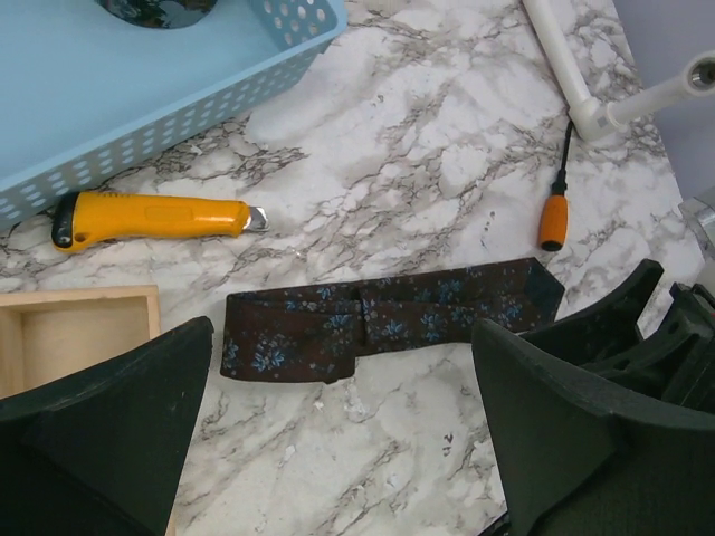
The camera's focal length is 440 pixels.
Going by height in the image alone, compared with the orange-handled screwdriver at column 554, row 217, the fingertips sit lower.
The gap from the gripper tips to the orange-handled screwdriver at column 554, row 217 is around 408 millimeters.
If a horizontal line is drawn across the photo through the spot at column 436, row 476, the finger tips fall above it.
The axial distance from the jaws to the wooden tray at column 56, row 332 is 69 millimeters.
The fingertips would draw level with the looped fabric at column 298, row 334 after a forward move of 76 millimeters.
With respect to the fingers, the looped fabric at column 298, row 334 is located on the left.
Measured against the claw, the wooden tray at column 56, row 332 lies left.
